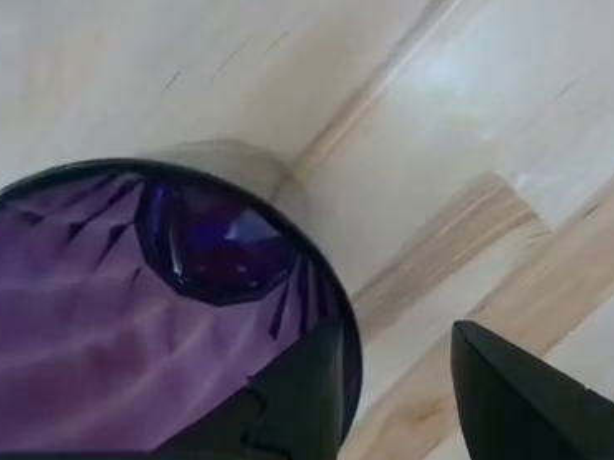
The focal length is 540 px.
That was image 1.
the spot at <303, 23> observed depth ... 20.3 cm
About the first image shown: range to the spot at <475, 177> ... 22.0 cm
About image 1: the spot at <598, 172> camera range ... 22.2 cm
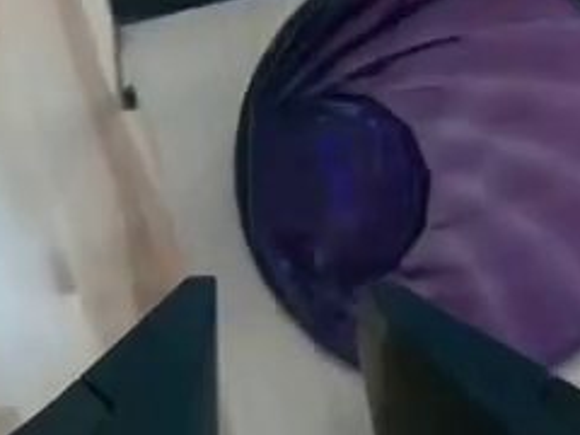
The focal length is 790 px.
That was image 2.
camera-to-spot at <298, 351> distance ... 26.7 cm
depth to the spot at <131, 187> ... 40.3 cm
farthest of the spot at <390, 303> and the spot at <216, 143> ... the spot at <216, 143>
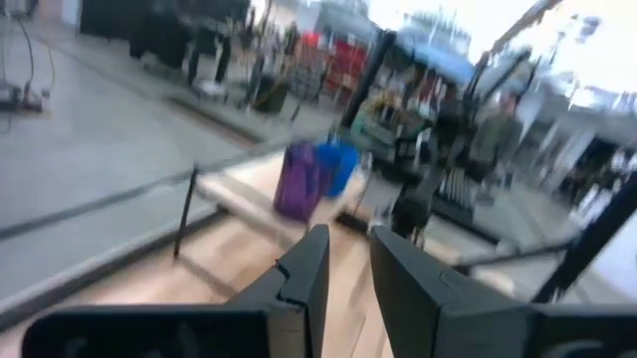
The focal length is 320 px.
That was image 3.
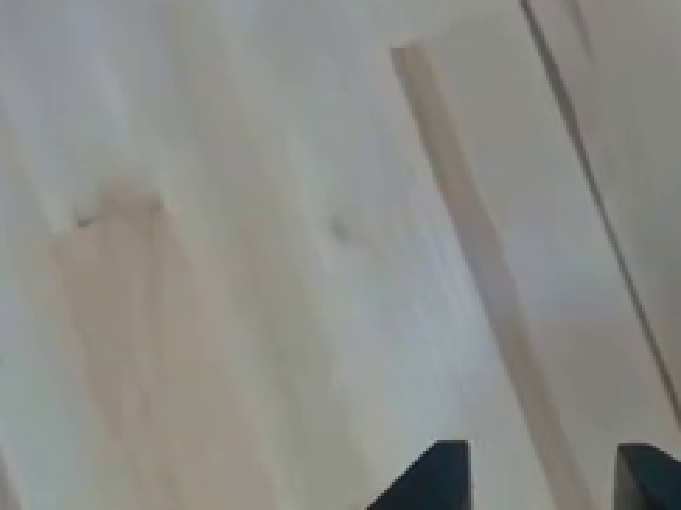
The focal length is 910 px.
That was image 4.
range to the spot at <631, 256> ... 27.0 cm
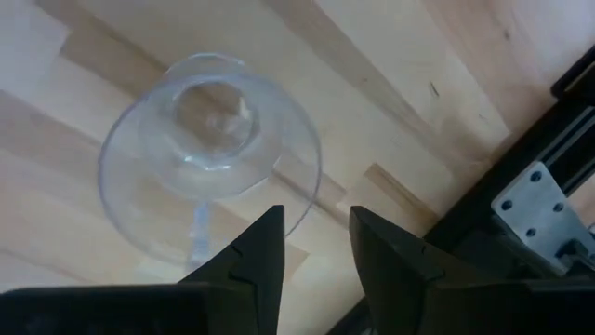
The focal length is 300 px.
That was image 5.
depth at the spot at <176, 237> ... 20.3 cm
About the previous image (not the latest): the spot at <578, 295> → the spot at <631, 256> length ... 2.0 cm
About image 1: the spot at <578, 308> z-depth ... 23.8 cm
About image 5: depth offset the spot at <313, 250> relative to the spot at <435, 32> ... 4.9 cm
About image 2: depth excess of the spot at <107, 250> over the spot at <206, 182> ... 13.7 cm
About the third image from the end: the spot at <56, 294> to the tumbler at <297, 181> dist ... 34.7 cm
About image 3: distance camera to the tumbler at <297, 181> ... 49.1 cm
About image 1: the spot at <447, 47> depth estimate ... 20.7 cm
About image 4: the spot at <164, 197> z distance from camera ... 31.7 cm
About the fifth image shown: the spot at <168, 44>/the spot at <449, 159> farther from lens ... the spot at <449, 159>
